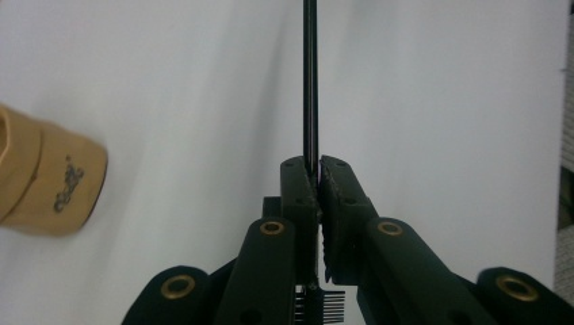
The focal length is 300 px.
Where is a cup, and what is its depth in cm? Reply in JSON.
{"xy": [46, 179], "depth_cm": 18.8}
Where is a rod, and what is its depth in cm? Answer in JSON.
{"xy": [310, 81], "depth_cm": 11.0}
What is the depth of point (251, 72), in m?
0.234
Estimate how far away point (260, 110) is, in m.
0.226
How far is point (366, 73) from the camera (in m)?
0.218
